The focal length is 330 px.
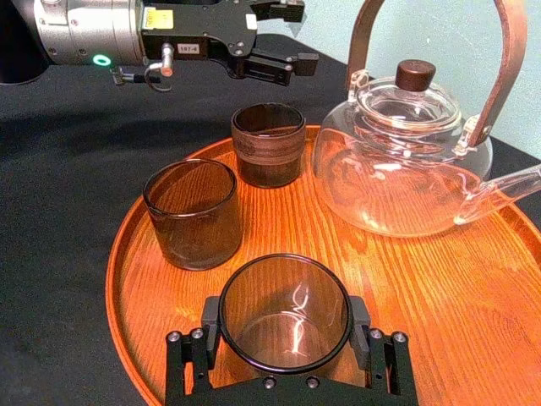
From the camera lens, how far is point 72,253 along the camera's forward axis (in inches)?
10.63

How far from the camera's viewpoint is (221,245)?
245mm

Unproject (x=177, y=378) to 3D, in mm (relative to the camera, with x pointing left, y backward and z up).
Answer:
(40, -139, -72)

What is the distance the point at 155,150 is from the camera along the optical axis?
38.8cm

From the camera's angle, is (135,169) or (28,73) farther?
(135,169)

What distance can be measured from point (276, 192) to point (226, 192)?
0.220 feet

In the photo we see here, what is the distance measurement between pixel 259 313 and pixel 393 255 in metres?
0.12

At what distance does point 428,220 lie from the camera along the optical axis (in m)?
0.25

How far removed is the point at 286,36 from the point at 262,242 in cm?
63.2

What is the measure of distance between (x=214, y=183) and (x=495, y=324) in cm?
22.3

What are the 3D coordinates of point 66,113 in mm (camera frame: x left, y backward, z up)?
(290, -464, 133)

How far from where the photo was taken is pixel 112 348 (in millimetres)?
209

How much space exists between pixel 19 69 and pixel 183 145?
165 mm

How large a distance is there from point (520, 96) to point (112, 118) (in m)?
0.50

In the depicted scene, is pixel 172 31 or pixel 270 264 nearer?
pixel 270 264

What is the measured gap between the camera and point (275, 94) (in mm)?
507

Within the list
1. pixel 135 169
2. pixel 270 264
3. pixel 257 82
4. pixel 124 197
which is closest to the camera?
pixel 270 264

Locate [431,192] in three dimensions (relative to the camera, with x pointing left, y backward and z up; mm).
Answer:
(-114, -238, 11)

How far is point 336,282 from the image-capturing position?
7.04 inches

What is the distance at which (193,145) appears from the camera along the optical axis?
1.302ft

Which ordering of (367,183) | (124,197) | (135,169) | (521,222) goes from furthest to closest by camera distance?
(135,169) > (124,197) > (521,222) > (367,183)

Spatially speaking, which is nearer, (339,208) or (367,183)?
(367,183)

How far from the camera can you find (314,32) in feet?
2.22
